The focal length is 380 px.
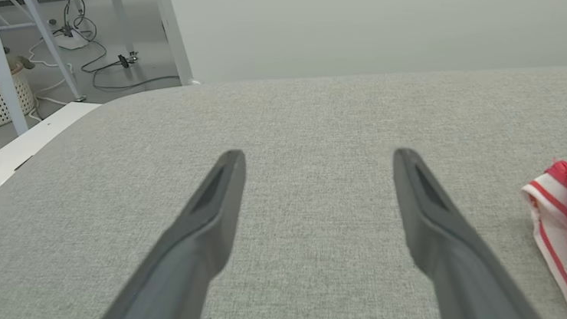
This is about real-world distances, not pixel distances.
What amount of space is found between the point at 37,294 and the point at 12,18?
2.865 m

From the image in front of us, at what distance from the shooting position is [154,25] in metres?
1.979

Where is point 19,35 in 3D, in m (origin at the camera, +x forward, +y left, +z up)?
(2.205, 1.556, 0.733)

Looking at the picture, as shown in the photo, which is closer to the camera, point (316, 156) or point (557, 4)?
point (316, 156)

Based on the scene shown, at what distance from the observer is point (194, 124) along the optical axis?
38.7cm

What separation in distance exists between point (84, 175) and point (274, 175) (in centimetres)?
18.2

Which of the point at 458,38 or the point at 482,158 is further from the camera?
the point at 458,38

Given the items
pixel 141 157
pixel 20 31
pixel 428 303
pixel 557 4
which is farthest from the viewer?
pixel 20 31

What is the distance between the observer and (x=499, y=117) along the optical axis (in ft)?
1.034

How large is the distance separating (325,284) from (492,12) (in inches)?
21.16

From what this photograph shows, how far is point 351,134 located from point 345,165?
4.4 cm

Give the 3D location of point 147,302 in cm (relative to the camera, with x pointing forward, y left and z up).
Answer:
(6.5, 2.3, -2.4)

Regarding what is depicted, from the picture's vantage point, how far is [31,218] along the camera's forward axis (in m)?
0.315

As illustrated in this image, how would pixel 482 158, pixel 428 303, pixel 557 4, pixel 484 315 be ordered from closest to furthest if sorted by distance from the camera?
1. pixel 484 315
2. pixel 428 303
3. pixel 482 158
4. pixel 557 4

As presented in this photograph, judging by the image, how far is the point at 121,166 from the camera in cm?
34.9

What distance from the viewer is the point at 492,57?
0.588 m

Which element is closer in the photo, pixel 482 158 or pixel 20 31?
pixel 482 158

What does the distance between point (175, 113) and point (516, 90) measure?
36.0 cm

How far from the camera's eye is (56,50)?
1.292m

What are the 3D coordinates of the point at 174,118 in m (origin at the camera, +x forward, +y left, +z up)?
(0.409, 0.117, 0.046)

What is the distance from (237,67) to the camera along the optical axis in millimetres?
725

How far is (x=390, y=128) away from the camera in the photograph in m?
0.324

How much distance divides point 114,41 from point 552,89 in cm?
193.5
